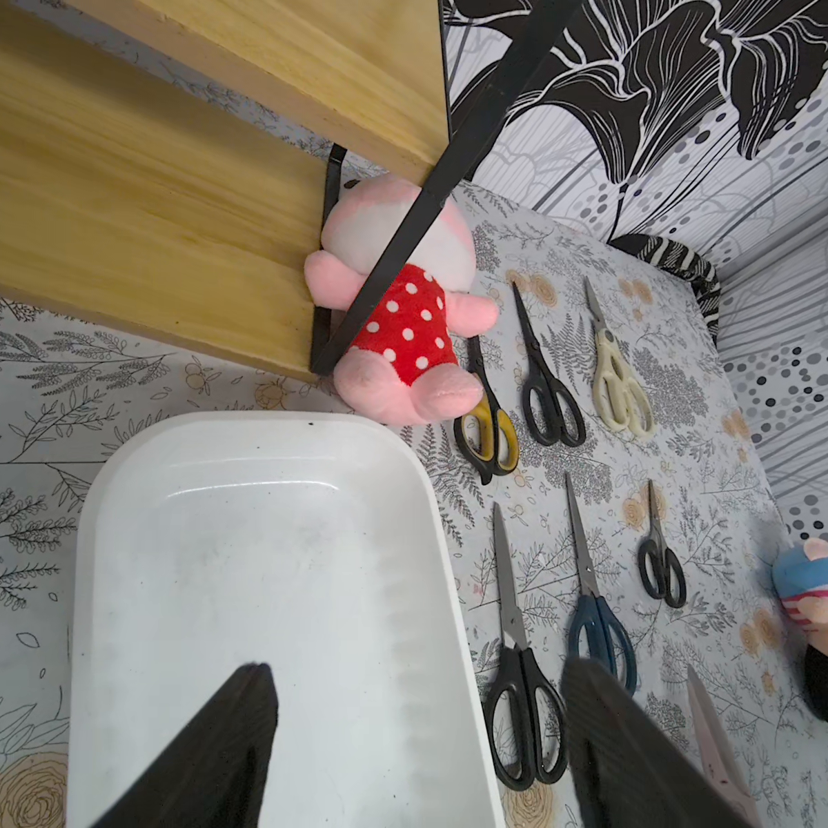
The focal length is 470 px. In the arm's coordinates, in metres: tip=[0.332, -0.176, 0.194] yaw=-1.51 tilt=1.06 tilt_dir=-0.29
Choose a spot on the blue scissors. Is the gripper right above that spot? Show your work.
Blue scissors: at (593, 616)
Where the gripper would land: (226, 681)
Error right in the image ≈ 0.270 m
Error up in the image ≈ 0.042 m
Image right, in the arm's axes = (cos(yaw), sin(yaw)) = (cos(-1.51), sin(-1.51)) = (0.061, -0.998)
Image up, in the arm's axes = (-sin(yaw), cos(yaw)) = (0.998, 0.061)
Move = error right * image right + error up * image up = 0.270 * (0.061, -0.998) + 0.042 * (0.998, 0.061) = (0.058, -0.267) m
Target = tip + move = (0.332, -0.176) + (0.058, -0.267) = (0.390, -0.443) m
Length of the move = sqrt(0.058^2 + (-0.267)^2) = 0.273 m
Lined up (within 0.02 m)? 0.273 >= 0.02, so no
